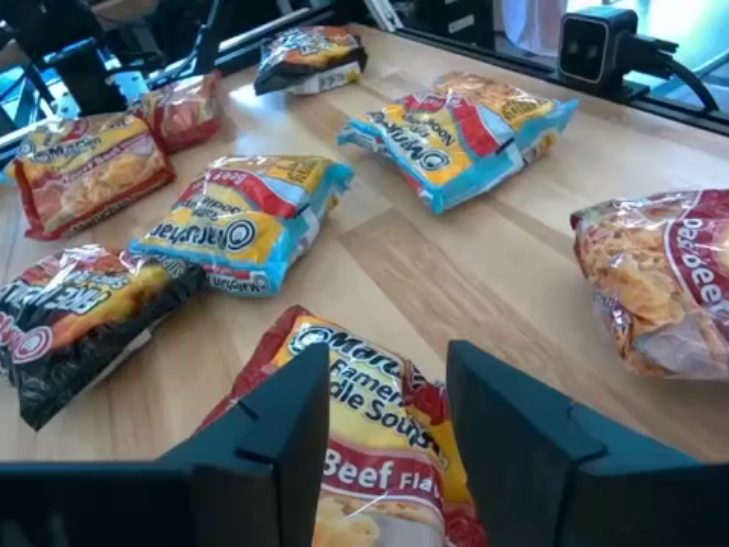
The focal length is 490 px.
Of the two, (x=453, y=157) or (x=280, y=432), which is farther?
(x=453, y=157)

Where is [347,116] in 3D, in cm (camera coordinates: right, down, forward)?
(-1.7, -15.1, 47.3)

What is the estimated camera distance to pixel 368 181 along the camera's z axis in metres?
0.375

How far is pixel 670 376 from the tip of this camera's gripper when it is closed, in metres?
0.126

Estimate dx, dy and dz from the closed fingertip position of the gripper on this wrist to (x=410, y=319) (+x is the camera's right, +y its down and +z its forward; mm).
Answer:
(20, 4, 151)

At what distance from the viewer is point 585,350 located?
0.734 ft

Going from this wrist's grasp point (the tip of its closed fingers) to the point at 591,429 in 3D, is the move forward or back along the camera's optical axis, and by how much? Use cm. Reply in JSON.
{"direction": "back", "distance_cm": 4.3}

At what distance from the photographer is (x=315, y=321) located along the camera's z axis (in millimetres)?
240

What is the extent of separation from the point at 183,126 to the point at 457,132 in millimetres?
305

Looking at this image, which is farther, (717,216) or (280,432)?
(717,216)

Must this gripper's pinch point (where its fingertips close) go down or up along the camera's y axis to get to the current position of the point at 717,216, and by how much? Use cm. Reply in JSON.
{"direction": "up", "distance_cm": 4.3}

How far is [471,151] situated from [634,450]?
281mm

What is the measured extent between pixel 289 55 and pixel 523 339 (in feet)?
1.352

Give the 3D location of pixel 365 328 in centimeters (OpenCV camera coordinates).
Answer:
(0.0, 3.0, 26.4)

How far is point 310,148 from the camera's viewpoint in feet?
1.449

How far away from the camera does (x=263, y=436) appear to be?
64 millimetres

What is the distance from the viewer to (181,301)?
0.295 metres

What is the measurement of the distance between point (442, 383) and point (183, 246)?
190 mm

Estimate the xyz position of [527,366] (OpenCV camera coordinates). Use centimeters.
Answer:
(7.3, 4.2, 22.4)

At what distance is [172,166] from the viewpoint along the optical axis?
0.460m

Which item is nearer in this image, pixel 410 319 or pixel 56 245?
pixel 410 319

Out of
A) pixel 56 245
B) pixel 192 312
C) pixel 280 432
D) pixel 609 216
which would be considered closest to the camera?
pixel 280 432

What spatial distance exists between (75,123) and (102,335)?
37.0 cm

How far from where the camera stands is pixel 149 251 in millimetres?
328

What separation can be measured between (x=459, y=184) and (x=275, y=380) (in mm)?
249

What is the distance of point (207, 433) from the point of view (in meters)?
0.064

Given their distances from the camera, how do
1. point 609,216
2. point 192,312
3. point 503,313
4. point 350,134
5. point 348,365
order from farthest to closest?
1. point 350,134
2. point 192,312
3. point 503,313
4. point 609,216
5. point 348,365
